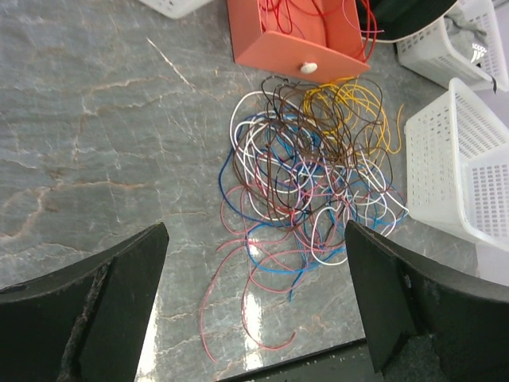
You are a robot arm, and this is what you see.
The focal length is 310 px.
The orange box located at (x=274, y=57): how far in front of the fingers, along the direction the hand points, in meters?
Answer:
0.276
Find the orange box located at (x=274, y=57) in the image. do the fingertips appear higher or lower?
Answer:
lower
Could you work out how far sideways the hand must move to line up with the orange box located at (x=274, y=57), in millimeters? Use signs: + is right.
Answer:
21
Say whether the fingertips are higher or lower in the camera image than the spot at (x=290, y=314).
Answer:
higher
